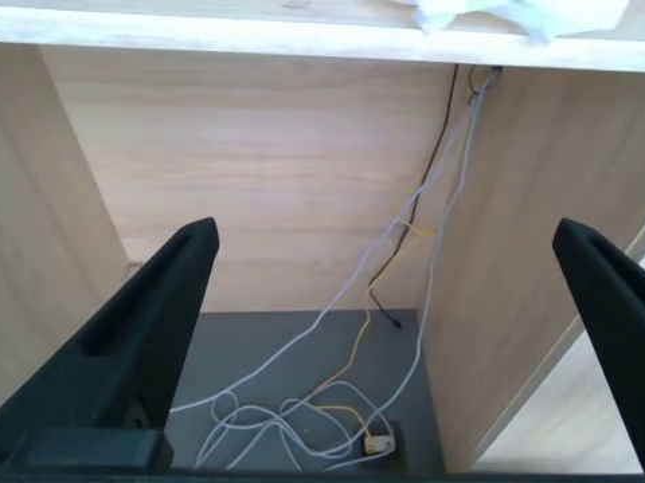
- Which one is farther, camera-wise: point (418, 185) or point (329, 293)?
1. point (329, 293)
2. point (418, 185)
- 1.
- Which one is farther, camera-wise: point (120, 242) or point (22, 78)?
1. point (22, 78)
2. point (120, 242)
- 2.
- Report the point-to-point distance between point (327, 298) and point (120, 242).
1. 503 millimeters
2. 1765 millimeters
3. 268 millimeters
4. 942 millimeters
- 1.
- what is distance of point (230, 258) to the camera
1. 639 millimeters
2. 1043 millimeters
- 2.
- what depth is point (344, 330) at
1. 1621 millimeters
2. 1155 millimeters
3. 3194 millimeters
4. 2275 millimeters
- 2.
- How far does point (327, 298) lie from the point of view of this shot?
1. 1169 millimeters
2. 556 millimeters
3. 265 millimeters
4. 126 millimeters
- 1.
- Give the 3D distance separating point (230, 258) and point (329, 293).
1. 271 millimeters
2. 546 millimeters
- 1.
